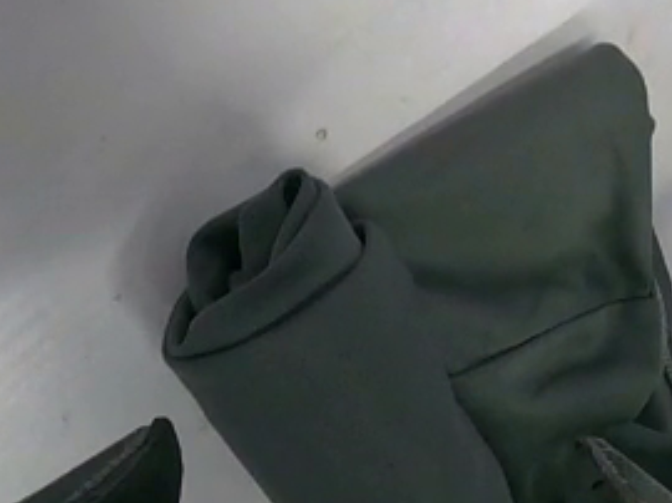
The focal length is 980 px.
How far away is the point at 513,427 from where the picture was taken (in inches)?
10.67

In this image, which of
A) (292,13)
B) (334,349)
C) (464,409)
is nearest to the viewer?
(334,349)

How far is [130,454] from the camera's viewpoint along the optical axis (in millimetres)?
131

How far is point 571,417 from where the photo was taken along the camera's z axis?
27.9 centimetres

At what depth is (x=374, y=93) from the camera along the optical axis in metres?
0.242

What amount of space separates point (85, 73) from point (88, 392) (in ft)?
0.229

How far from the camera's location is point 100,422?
225 millimetres

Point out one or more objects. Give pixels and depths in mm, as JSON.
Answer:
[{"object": "rolled shirt", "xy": [389, 334], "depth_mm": 216}]

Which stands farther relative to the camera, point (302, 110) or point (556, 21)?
point (556, 21)

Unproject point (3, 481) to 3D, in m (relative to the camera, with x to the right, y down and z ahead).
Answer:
(-0.073, 0.051, 0.217)

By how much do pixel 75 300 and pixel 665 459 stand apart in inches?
7.30

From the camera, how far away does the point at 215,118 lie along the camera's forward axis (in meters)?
0.224

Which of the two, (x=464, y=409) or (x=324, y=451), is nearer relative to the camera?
(x=324, y=451)

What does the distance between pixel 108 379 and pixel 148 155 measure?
5.1cm

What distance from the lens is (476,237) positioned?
25.4cm

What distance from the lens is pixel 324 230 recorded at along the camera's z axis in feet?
0.692

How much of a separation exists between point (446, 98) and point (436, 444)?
0.089 metres

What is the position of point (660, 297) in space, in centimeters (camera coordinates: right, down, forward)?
(10.1, 1.4, 29.6)
